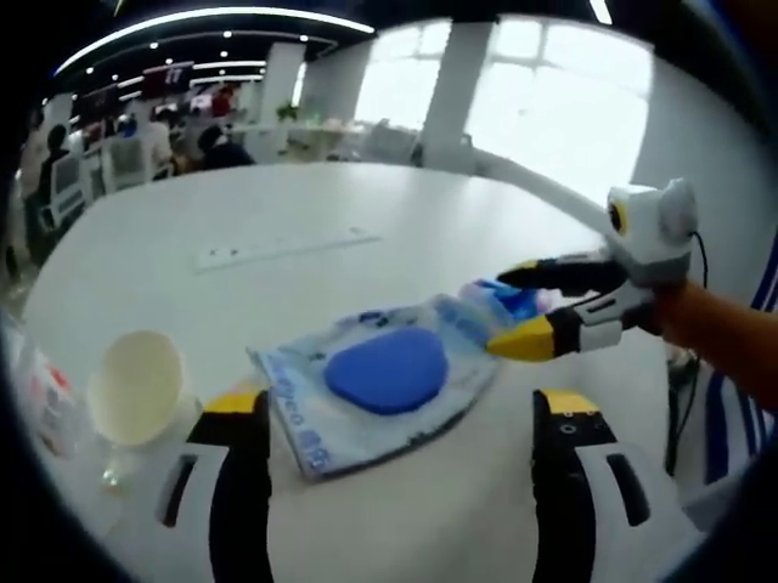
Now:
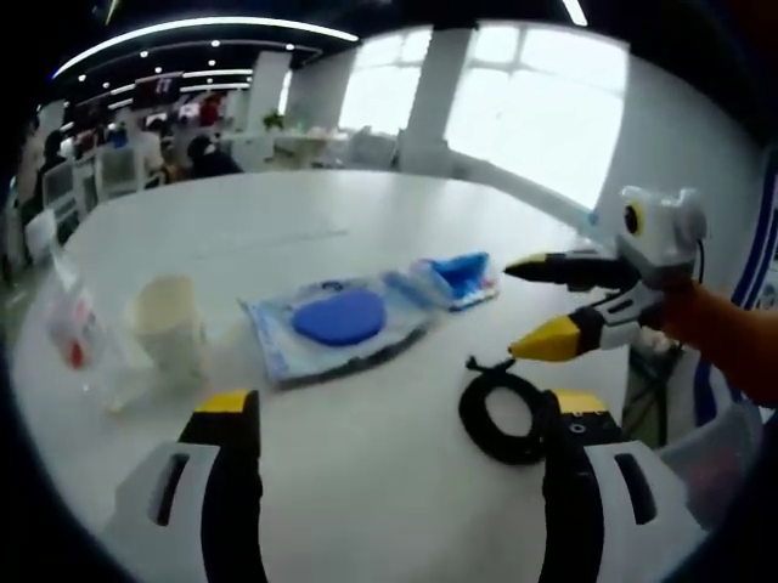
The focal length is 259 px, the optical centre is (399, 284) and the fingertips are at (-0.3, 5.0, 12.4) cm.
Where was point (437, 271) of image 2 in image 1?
[497, 298]
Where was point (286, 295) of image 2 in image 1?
[313, 335]
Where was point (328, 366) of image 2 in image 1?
[382, 449]
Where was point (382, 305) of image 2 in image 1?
[442, 350]
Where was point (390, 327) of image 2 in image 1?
[453, 382]
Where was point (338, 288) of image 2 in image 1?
[381, 322]
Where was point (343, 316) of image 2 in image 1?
[394, 369]
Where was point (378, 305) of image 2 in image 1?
[438, 351]
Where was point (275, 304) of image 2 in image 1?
[299, 350]
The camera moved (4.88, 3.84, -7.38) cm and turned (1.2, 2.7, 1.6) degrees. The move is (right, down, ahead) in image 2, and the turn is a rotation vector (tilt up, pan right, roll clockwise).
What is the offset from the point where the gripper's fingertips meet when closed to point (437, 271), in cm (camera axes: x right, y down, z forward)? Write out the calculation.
In image 1: (497, 298)
Lens distortion: too large to triangulate
Depth by eye ≈ 36.1 cm
Right of the camera = (x - centre x) · depth / focal length = (437 - 399) · 36.1 / 259 = 5.3 cm
Down from the camera = (y - centre y) · depth / focal length = (271 - 284) · 36.1 / 259 = -1.8 cm
From the fingertips = (right, down, depth) - fingertips = (5.3, -1.8, 36.1) - (-0.3, 5.0, 12.4) = (5.6, -6.8, 23.7) cm
Would the fingertips close on that exact spot? no
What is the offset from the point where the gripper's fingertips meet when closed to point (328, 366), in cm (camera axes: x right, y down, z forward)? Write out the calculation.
In image 1: (382, 449)
Lens distortion: too large to triangulate
Depth by eye ≈ 21.5 cm
Right of the camera ≈ -6.3 cm
Down from the camera ≈ 7.2 cm
From the fingertips = (right, down, depth) - fingertips = (-6.3, 7.2, 21.5) - (-0.3, 5.0, 12.4) = (-6.0, 2.2, 9.1) cm
Would the fingertips close on that exact spot? no
